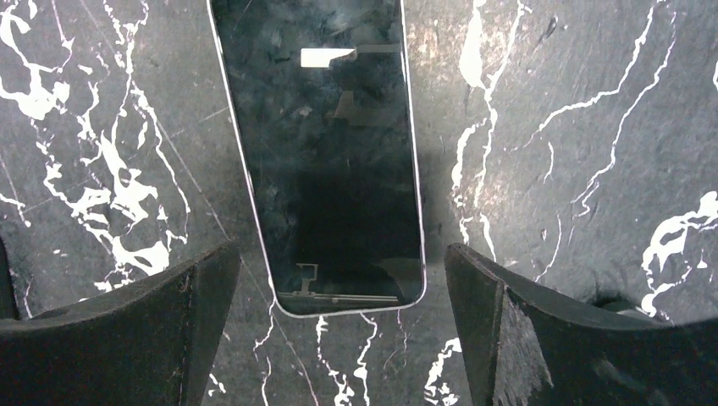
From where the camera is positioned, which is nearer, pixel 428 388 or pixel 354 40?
pixel 354 40

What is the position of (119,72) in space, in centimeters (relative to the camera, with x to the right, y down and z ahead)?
(-9.8, -5.5, 14.8)

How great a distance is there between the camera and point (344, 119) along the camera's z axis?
0.14 metres

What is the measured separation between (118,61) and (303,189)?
0.298 feet

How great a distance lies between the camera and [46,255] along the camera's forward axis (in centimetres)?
18.0

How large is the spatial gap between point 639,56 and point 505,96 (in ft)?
0.17

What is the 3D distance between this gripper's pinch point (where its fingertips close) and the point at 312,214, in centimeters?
2.2

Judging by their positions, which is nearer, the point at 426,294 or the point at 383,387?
the point at 426,294

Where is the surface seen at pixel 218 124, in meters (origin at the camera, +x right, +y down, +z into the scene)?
(-0.060, -0.035, 0.155)

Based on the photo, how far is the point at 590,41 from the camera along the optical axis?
139 millimetres

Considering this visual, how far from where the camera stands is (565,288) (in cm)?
17.7

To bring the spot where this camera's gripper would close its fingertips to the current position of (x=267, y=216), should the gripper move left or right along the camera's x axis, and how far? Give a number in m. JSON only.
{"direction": "left", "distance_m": 0.032}

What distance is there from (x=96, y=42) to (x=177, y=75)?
3.3cm

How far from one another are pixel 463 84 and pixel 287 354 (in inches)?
6.30

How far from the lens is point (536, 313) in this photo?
0.08 meters

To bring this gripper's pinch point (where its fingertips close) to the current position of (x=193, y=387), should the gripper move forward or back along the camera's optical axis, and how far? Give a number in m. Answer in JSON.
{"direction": "back", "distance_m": 0.040}

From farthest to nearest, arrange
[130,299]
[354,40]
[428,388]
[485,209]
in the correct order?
[428,388], [485,209], [354,40], [130,299]

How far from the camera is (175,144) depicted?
15.8 centimetres

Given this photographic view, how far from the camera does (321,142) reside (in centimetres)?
14.9

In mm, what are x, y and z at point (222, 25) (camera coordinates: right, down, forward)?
(-52, -68, 137)

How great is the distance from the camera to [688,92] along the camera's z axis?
144mm

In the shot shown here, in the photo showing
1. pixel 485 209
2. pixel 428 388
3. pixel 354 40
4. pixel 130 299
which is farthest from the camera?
pixel 428 388

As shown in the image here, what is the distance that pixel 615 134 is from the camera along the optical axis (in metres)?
0.15

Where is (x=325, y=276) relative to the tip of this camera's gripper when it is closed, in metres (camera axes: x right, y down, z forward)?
(-0.008, 0.015, 0.022)

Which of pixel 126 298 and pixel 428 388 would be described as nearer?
pixel 126 298

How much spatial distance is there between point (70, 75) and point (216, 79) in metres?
0.06

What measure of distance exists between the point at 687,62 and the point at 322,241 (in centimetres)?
16.2
